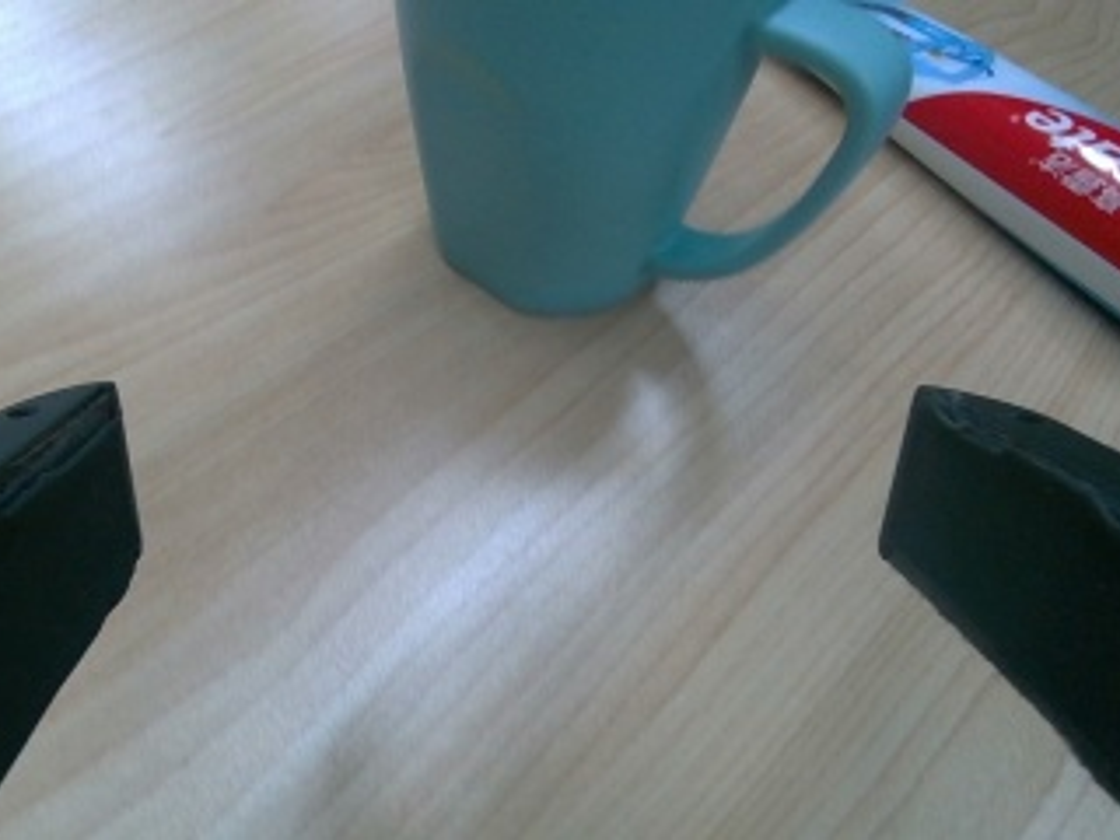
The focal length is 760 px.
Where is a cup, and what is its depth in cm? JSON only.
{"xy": [579, 96], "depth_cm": 15.0}
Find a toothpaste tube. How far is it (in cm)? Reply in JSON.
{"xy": [1086, 194], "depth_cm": 20.7}
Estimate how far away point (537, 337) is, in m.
0.215
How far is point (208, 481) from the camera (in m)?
0.192
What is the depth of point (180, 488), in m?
0.191
